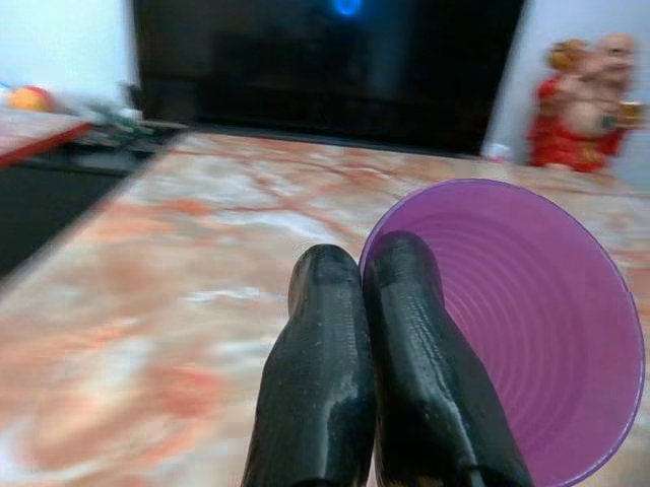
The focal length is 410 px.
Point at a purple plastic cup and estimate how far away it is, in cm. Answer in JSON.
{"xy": [540, 301], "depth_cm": 12.6}
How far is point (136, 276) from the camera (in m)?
0.352
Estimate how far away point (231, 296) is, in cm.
33.8
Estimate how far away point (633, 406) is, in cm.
9.6
